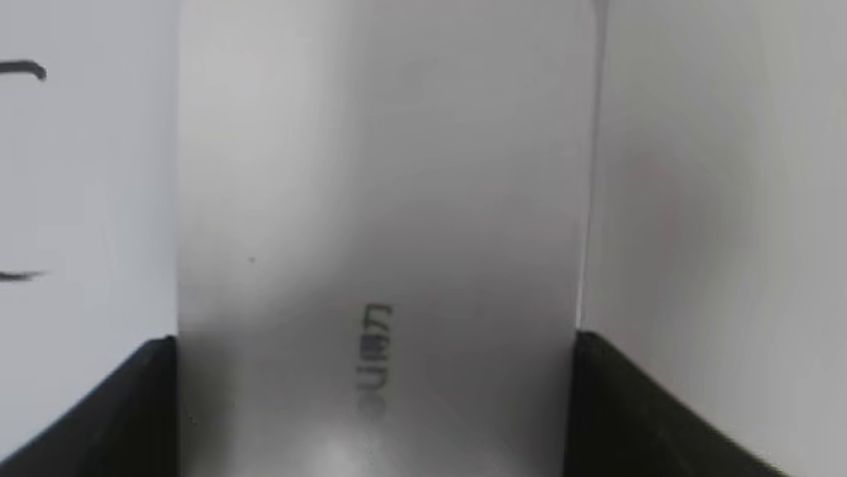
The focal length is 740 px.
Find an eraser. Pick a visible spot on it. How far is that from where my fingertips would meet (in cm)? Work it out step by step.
Where the fingertips would meet: pixel (369, 384), depth: about 12.1 cm
Eraser: pixel (382, 196), depth: about 10.6 cm
Ahead = object depth - fingertip depth = 10.6 - 12.1 = -1.5 cm
Right of the fingertips: about 0.2 cm
Down from the fingertips: about -3.0 cm
Distance = sqrt(ahead^2 + right^2 + down^2) = sqrt((-1.5)^2 + 0.2^2 + (-3.0)^2) = 3.4 cm
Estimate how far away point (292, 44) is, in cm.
10.5
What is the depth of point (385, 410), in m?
0.109
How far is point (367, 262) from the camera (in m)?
0.106
